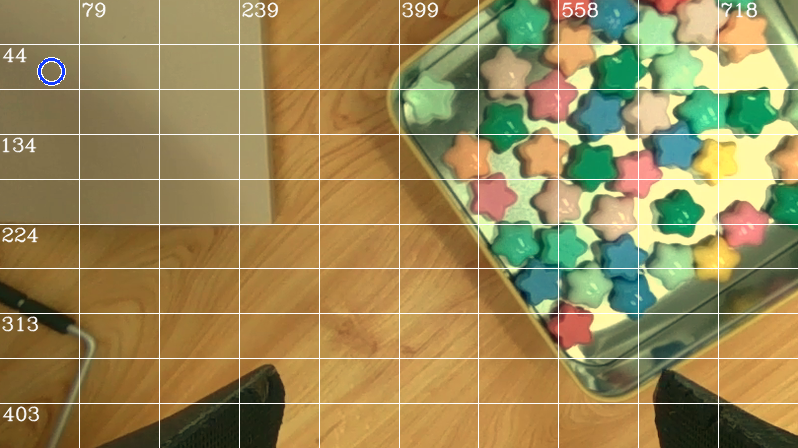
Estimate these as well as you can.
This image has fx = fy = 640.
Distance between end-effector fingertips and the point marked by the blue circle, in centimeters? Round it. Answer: 29cm from the fingertips.
